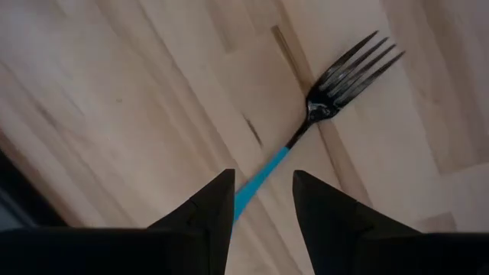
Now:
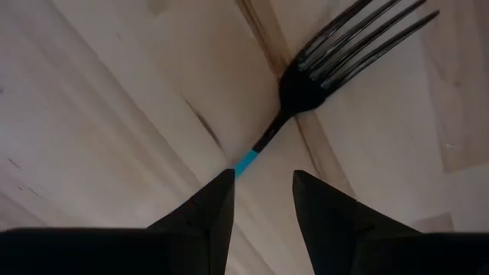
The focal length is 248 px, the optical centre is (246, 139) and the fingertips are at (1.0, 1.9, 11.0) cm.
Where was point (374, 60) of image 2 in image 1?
[370, 83]
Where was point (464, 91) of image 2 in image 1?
[442, 108]
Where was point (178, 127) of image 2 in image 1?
[232, 130]
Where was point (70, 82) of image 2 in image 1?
[165, 97]
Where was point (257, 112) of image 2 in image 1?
[289, 119]
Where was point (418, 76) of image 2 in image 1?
[405, 96]
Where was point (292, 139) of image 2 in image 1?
[315, 141]
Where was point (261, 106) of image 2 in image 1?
[292, 114]
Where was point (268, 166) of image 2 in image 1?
[296, 163]
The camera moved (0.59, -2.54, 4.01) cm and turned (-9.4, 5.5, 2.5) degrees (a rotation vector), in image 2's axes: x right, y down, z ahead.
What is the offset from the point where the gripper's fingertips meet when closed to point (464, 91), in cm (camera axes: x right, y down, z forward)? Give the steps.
Match in image 1: (442, 108)
Lens distortion: small
Corrected for the turn = (442, 108) rotated by (9.4, -5.5, -2.5) degrees = (410, 61)
Disparity in x = 410 − 464 = -54 px
Pixels from centre = 410 − 246 = 164 px
Depth = (focal length × move right − pixels from centre × move ahead) / disparity = (248 × 0.59 − 164 × 4.01) / (-54) = (146.32 − 657.64) / (-54) = -511.32 / (-54) = 9.5 cm
Right of the camera ≈ 8.5 cm
Down from the camera ≈ -1.9 cm
From the fingertips = (right, down, depth) − fingertips = (8.5, -1.9, 9.5) − (1.0, 1.9, 11.0) = (7.5, -3.8, -1.5) cm
Is that point where the fingertips would close? no
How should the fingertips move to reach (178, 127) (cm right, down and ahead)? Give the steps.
Match in image 1: (232, 130)
Lens distortion: small
Corrected for the turn = (232, 130) rotated by (9.4, -5.5, -2.5) degrees = (206, 89)
Disparity in y = 89 − 127 = -38 px
Pixels from centre = 89 − 139 = -50 px
Depth = (focal length × move down − pixels from centre × move ahead) / disparity = (248 × (-2.54) − (-50) × 4.01) / (-38) = (-629.92 − (-200.5)) / (-38) = -429.42 / (-38) = 11.3 cm
Right of the camera = (x − centre x) × depth / focal length = (178 − 246) × 11.3 / 248 = -3.1 cm
Down from the camera = (y − centre y) × depth / focal length = (127 − 139) × 11.3 / 248 = -0.5 cm
From the fingertips = (right, down, depth) − fingertips = (-3.1, -0.5, 11.3) − (1.0, 1.9, 11.0) = (-4.1, -2.4, 0.3) cm
Is that point where the fingertips would close? no
